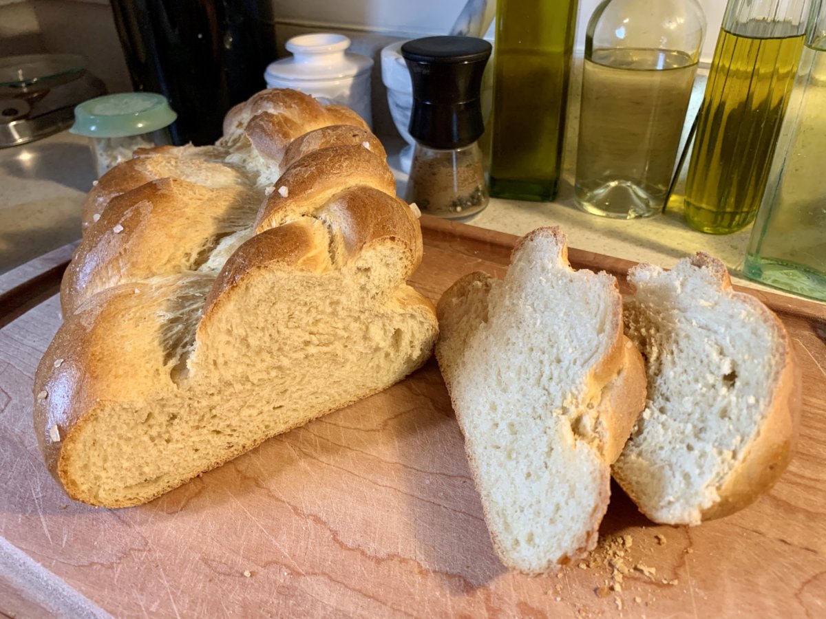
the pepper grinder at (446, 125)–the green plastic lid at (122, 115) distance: 221 mm.
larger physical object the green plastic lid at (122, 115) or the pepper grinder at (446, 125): The pepper grinder.
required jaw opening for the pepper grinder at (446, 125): 49 mm.
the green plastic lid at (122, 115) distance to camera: 569 mm.
